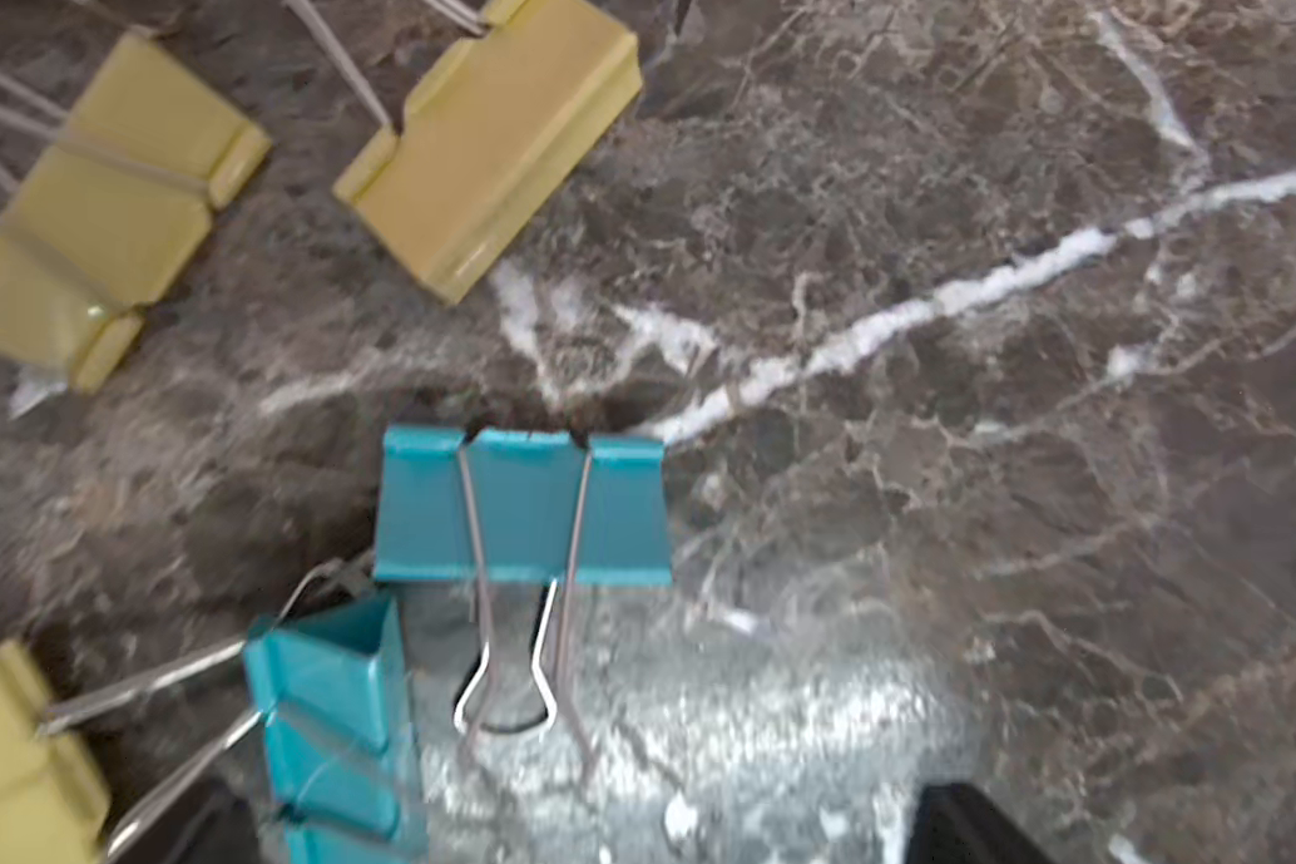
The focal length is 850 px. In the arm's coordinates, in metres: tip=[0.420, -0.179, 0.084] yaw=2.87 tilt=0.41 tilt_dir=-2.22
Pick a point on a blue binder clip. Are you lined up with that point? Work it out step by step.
Blue binder clip: pixel (496, 504)
Going straight down, the gripper lands at: (526, 592)
Gap right in the image ~ -0.006 m
Gap up in the image ~ 0.021 m
Image right, in the arm's axes = (cos(yaw), sin(yaw)) = (cos(2.87), sin(2.87)) = (-0.963, 0.268)
Image up, in the arm's axes = (-sin(yaw), cos(yaw)) = (-0.268, -0.963)
Move = gap right * image right + gap up * image up = -0.006 * (-0.963, 0.268) + 0.021 * (-0.268, -0.963) = (0.000, -0.022) m
Goal = tip + move = (0.420, -0.179) + (0.000, -0.022) = (0.420, -0.201) m
Length of the move = sqrt(0.000**2 + (-0.022)**2) = 0.022 m
Lined up (within 0.02 m)? 0.022 >= 0.02, so no
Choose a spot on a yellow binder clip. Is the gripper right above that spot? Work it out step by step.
Yellow binder clip: pixel (529, 87)
Going straight down, the gripper lands at: (526, 592)
Gap right in the image ~ 0.000 m
Gap up in the image ~ 0.087 m
Image right, in the arm's axes = (cos(yaw), sin(yaw)) = (cos(2.87), sin(2.87)) = (-0.963, 0.268)
Image up, in the arm's axes = (-sin(yaw), cos(yaw)) = (-0.268, -0.963)
Move = gap right * image right + gap up * image up = 0.000 * (-0.963, 0.268) + 0.087 * (-0.268, -0.963) = (-0.023, -0.084) m
Goal = tip + move = (0.420, -0.179) + (-0.023, -0.084) = (0.397, -0.263) m
Length of the move = sqrt((-0.023)**2 + (-0.084)**2) = 0.087 m
Lined up (within 0.02 m)? 0.087 >= 0.02, so no
